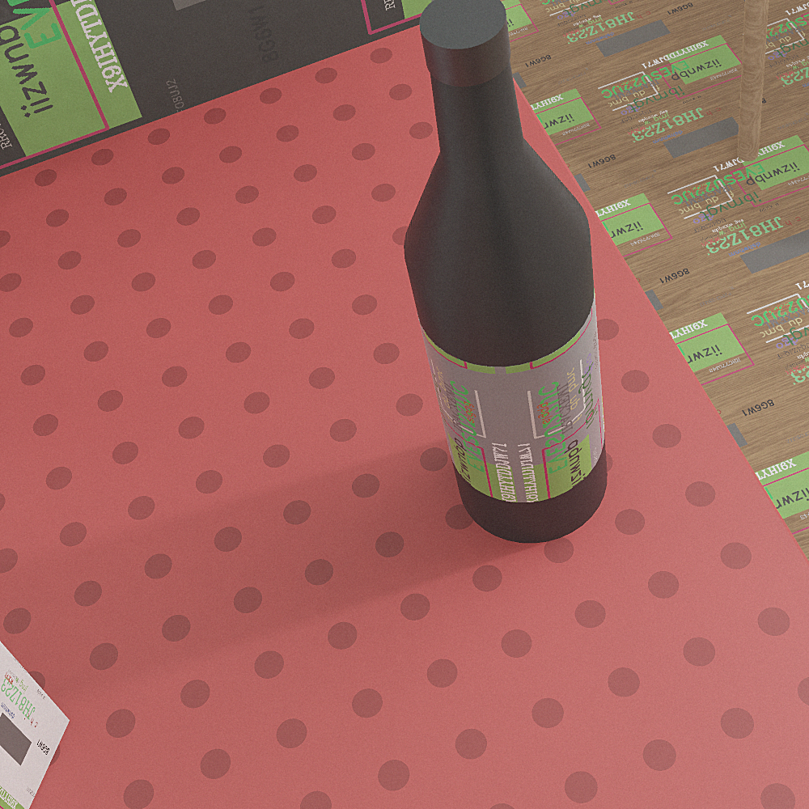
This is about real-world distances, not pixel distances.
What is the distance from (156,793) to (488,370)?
0.257m

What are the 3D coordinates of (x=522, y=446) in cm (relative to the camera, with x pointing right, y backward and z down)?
(5.3, -64.7, 1.9)

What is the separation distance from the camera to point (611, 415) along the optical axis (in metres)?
0.755

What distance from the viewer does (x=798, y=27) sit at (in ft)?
6.844

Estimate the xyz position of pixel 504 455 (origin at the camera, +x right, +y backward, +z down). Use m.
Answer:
(0.045, -0.654, 0.023)

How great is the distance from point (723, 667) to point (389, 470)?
198 mm

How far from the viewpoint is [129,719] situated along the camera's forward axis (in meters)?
0.698

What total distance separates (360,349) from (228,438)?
0.291 ft

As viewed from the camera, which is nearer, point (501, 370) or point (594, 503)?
point (501, 370)

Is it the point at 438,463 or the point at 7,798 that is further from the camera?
the point at 438,463

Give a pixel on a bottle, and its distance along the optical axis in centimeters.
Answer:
[505,294], 56.3 centimeters

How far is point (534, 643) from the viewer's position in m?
0.688

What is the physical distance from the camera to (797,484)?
1.669 m

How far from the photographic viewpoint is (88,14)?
102.7 centimetres

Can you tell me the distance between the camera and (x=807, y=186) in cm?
191.7

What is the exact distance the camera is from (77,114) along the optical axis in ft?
3.575

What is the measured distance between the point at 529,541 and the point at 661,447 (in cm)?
8.5

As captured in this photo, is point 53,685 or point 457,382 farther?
point 53,685
